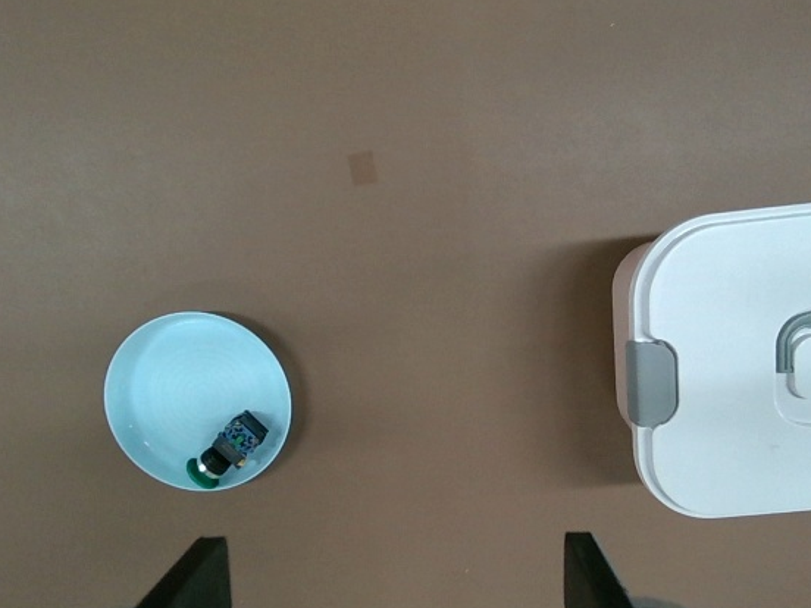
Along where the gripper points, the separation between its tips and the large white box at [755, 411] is 10.5 in.
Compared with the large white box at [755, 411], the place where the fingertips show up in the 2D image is lower.
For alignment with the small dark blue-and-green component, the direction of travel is left.
